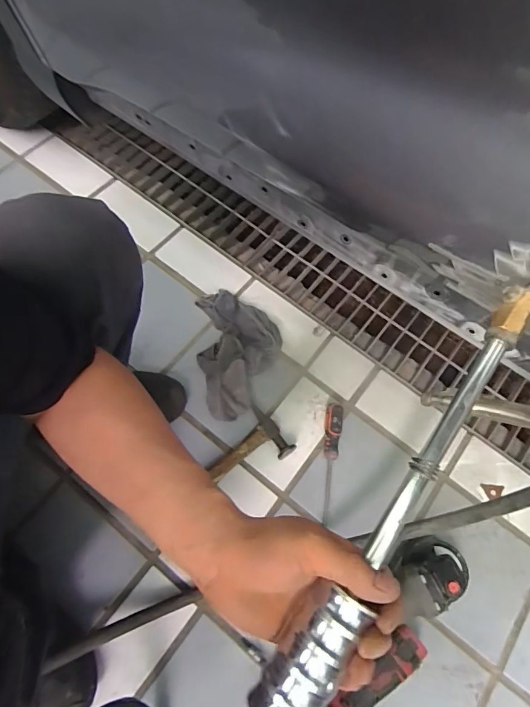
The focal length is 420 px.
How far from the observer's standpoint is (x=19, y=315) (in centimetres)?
34.3

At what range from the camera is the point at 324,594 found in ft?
0.987

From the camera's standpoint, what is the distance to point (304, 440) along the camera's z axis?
0.769m

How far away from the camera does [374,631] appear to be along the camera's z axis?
0.276m

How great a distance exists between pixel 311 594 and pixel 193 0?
4.279 ft

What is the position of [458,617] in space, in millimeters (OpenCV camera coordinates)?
(319, 435, 686)

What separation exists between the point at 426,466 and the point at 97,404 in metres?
0.268

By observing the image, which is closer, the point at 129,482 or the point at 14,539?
the point at 129,482

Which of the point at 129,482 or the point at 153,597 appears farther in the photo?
the point at 153,597

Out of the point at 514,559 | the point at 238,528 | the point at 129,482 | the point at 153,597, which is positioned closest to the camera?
the point at 238,528

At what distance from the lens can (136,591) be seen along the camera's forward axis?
666 millimetres

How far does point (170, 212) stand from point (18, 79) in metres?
0.347

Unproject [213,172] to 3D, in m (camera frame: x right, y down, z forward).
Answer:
(-0.070, -0.249, 0.574)

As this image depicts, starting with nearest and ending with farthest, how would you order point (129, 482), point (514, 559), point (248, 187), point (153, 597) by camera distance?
point (129, 482) → point (248, 187) → point (153, 597) → point (514, 559)

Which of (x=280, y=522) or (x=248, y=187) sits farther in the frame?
(x=248, y=187)

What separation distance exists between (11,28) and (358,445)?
87.9 cm

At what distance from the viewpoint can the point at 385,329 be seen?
34.68 inches

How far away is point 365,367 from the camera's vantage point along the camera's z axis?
2.731ft

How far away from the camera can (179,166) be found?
99.0 centimetres

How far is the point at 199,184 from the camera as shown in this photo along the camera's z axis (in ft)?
3.202

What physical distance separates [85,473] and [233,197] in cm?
76.1

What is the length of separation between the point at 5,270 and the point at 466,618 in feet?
2.686

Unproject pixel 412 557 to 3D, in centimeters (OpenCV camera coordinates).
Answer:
(24.1, 33.4, 68.2)
